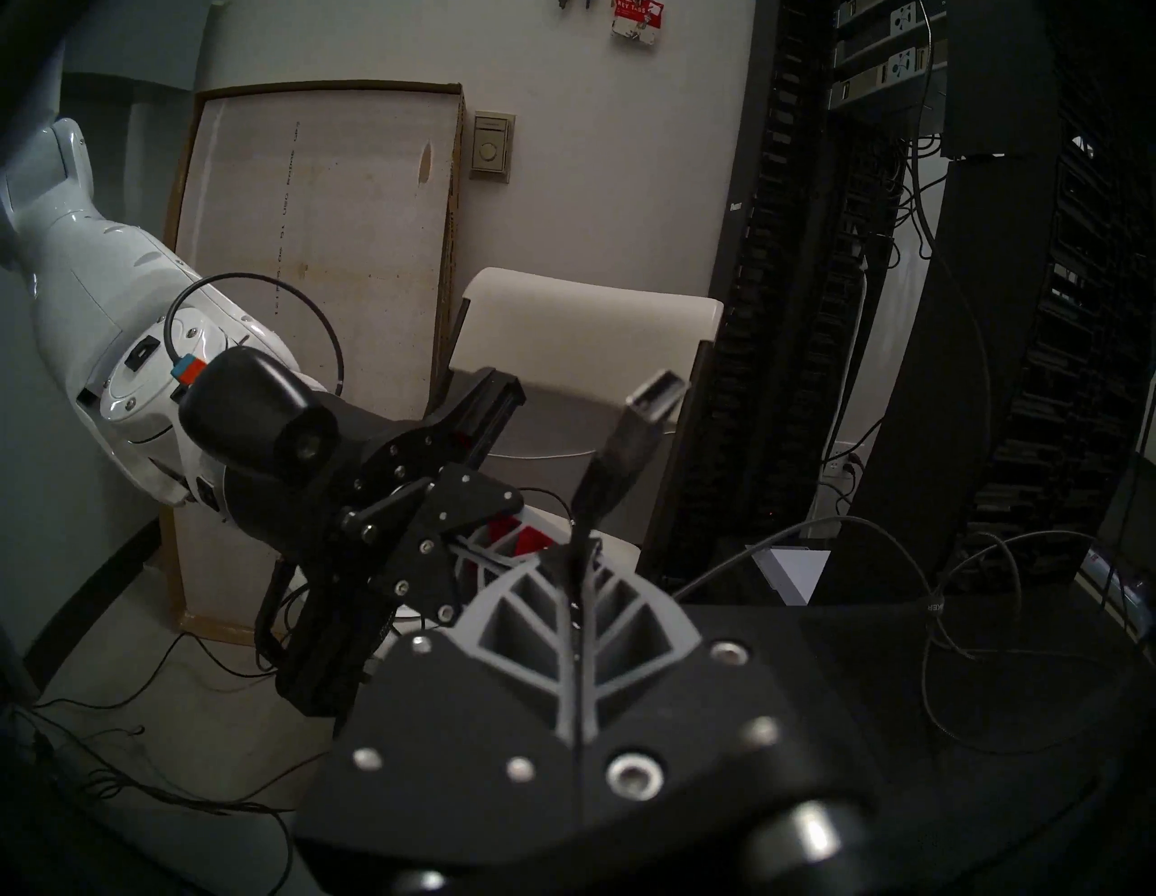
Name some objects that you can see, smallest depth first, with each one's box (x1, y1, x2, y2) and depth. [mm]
1. red object: [513, 526, 555, 556], 149 mm
2. red object: [615, 0, 664, 29], 785 mm
3. red white box: [612, 0, 665, 45], 791 mm
4. white folding chair: [449, 268, 722, 562], 798 mm
5. brown framed white board: [163, 82, 464, 643], 814 mm
6. black server rack: [639, 0, 903, 586], 856 mm

